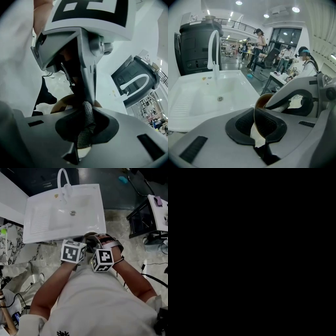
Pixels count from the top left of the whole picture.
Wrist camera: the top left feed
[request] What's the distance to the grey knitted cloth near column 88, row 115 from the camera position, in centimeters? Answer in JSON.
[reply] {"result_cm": 6.8}
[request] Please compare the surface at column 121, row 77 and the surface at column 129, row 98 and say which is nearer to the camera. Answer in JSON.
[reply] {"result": "surface at column 129, row 98"}
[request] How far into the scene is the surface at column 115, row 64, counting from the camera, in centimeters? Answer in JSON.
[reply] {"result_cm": 58.4}
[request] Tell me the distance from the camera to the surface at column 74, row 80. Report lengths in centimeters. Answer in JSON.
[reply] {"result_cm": 8.5}
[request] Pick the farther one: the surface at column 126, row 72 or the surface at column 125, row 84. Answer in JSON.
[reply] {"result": "surface at column 126, row 72"}
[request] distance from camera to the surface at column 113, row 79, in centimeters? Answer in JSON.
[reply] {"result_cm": 83.9}
